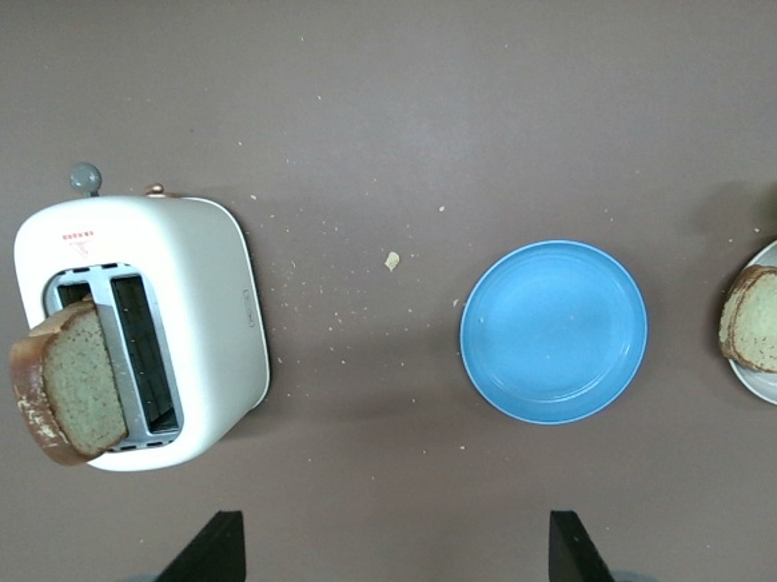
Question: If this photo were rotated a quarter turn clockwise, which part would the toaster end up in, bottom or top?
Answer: top

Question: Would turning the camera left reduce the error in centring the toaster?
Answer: yes

